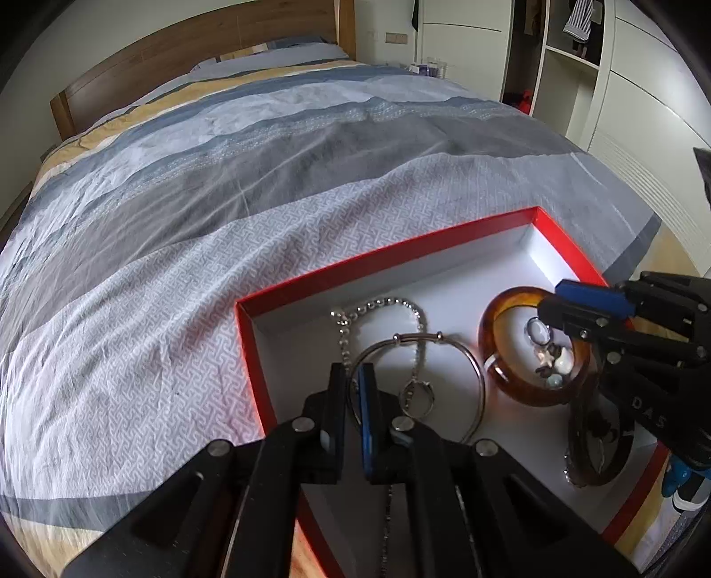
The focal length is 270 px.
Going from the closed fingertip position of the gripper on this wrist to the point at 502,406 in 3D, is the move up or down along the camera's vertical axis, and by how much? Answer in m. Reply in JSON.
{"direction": "down", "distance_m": 0.021}

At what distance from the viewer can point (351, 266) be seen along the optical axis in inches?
5.14

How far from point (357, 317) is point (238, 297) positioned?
0.243 ft

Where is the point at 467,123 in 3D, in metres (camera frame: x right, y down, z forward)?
(0.183, -0.277, 0.337)

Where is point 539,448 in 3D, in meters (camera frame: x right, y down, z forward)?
(0.100, 0.079, 0.104)

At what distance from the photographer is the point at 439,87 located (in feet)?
1.695

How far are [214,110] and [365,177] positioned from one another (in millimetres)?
564

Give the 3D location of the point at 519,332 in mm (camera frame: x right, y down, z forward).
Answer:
(101, 20, 142)

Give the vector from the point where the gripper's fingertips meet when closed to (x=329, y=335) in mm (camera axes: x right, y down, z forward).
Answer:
(-11, -16, 11)

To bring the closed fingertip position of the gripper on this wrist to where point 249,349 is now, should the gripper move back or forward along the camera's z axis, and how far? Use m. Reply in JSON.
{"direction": "back", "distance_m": 0.021}

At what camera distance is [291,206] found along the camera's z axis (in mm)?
206

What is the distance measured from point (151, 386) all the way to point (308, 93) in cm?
61.3

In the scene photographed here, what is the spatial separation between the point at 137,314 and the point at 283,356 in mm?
121

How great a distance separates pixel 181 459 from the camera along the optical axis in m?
0.101

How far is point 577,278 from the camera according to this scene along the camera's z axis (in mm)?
138

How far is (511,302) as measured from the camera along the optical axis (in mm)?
144

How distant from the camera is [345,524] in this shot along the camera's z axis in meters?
0.091

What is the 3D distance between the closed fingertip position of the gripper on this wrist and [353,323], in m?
0.027

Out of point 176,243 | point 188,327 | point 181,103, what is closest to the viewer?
point 188,327

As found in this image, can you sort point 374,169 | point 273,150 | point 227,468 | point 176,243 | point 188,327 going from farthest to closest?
1. point 273,150
2. point 374,169
3. point 176,243
4. point 188,327
5. point 227,468

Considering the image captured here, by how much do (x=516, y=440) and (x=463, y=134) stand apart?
1.196ft

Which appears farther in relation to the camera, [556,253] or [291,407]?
[556,253]

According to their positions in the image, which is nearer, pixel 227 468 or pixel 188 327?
pixel 227 468

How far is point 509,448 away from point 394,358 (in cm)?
8.0

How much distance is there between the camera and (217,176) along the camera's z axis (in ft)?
0.828

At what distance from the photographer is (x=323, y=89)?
1.581 ft

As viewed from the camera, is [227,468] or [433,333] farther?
[433,333]
